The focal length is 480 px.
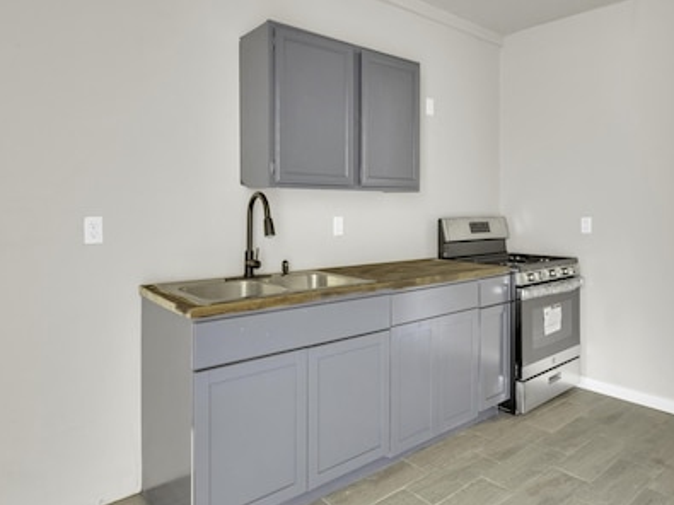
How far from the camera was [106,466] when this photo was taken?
2.33m

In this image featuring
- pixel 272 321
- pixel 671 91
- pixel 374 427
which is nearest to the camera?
pixel 272 321

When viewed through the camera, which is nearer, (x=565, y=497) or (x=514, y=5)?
(x=565, y=497)

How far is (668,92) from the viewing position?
304 centimetres

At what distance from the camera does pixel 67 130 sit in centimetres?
213

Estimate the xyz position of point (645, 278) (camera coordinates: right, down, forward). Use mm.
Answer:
(2169, 181, 3246)

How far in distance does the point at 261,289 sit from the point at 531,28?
10.2 ft

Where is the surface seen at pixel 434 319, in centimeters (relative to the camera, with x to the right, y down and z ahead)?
(55, 36, 268)

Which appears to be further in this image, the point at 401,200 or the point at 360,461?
the point at 401,200

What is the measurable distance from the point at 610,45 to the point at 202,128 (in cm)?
294

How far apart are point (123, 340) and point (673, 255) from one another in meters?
3.34

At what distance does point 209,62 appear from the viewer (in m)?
2.46

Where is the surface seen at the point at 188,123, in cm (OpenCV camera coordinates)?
(-73, -65, 243)

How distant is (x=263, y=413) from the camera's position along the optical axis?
2.06 meters

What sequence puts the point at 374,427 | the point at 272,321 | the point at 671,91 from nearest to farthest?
the point at 272,321 < the point at 374,427 < the point at 671,91

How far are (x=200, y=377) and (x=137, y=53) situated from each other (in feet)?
4.93

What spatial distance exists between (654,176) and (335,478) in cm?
282

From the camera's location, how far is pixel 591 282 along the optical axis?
355 cm

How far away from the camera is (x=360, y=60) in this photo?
268 centimetres

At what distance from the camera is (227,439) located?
6.49 ft

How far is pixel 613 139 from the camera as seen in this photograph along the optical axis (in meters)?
3.34

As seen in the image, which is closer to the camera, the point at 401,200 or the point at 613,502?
the point at 613,502

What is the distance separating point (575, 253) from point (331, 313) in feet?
7.71
